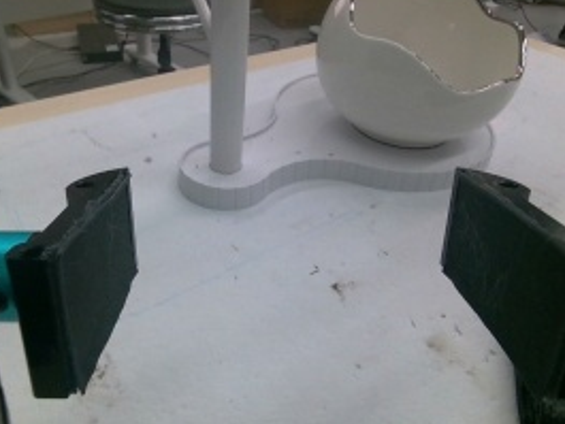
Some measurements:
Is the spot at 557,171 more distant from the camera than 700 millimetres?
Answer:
no
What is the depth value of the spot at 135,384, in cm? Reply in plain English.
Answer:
Relative to the camera, the spot at 135,384 sits at a depth of 18 centimetres.
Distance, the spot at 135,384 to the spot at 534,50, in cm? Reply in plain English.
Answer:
The spot at 135,384 and the spot at 534,50 sit about 61 centimetres from each other.
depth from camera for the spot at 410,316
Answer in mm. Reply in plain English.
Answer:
The distance between the lens and the spot at 410,316 is 229 millimetres.
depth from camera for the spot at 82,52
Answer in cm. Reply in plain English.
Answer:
Relative to the camera, the spot at 82,52 sits at a depth of 193 centimetres.
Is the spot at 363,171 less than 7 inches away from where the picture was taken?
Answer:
no
